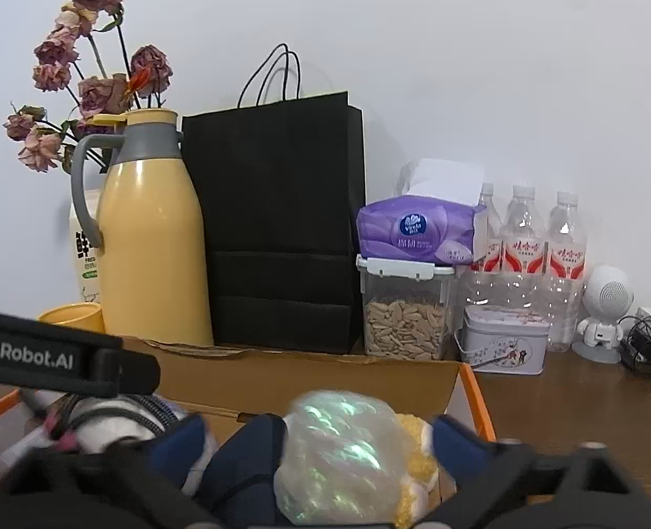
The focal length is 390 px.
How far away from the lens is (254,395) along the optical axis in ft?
1.051

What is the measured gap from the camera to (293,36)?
1.794ft

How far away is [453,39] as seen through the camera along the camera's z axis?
19.17 inches

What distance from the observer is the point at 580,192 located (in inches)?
18.65

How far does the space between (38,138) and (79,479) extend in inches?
22.83

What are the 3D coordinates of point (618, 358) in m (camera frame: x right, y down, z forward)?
(0.425, 0.115, 0.433)

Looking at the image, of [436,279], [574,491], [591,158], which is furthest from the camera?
[591,158]

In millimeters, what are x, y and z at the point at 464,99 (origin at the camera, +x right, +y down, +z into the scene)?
(197, -243, 501)

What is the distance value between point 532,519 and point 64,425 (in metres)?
0.213

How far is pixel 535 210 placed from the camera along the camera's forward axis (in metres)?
0.481

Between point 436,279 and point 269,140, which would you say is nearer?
point 436,279

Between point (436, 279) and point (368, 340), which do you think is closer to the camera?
point (436, 279)

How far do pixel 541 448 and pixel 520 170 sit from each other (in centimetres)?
38.2

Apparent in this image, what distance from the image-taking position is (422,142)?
0.528m

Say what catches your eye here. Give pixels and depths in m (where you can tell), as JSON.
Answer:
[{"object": "iridescent plastic bag", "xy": [345, 462]}, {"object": "seed jar", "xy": [402, 315], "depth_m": 0.438}, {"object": "tin", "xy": [502, 341], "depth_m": 0.410}]

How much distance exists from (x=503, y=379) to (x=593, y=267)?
0.815ft

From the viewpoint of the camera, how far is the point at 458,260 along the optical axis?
398mm

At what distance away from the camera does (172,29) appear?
595 mm
